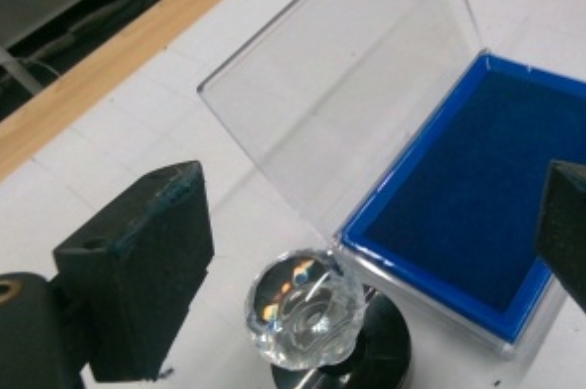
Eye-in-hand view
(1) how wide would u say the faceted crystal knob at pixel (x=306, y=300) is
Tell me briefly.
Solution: It's about 3.2 cm across.
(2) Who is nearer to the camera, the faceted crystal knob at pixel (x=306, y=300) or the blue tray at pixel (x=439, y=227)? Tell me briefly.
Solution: The faceted crystal knob is closest.
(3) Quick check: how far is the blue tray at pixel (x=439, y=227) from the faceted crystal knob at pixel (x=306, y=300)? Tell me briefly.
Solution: Best guess: 8.3 cm.
